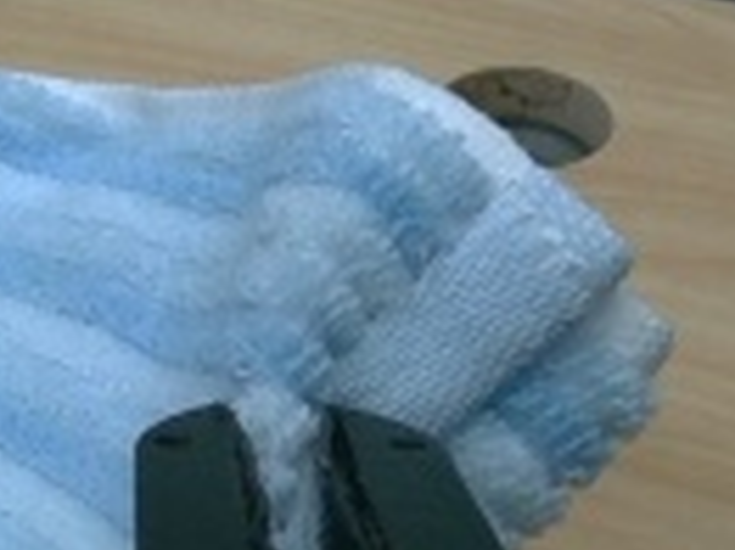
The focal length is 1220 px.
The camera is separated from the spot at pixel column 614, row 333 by 141 millimetres.
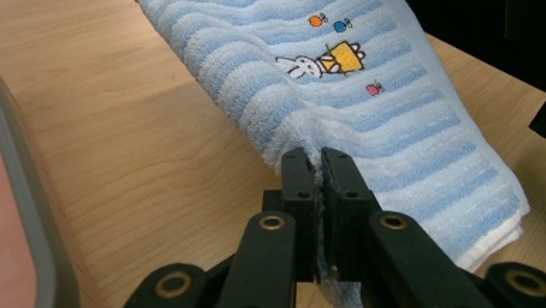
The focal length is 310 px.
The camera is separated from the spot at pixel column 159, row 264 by 176 millimetres.
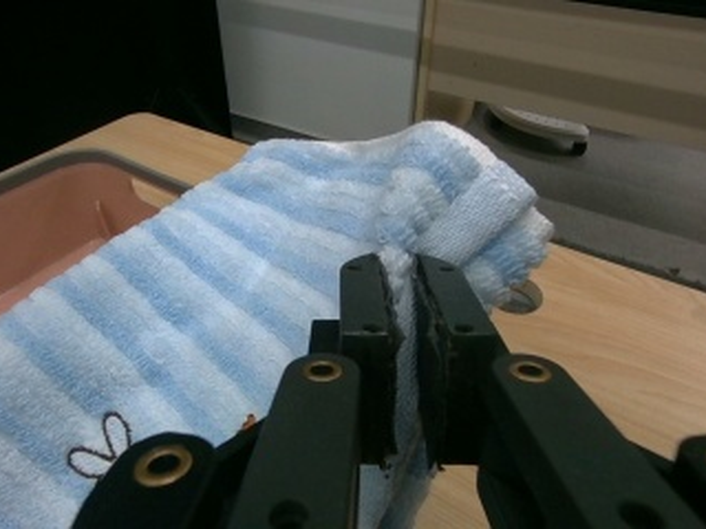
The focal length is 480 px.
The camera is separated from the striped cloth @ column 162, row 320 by 157 millimetres.
